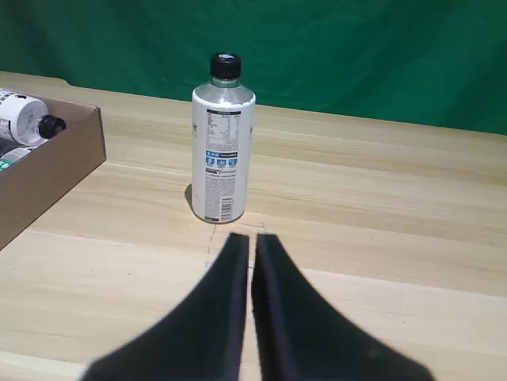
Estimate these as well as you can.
<question>What's your best estimate of how long the bottle located at 223,151 is? Report lengths in inches. Number only.</question>
<answer>7.5</answer>
<question>Does the bottle located at 223,151 surpass 5.8 in in width? (yes/no)</question>
<answer>No</answer>
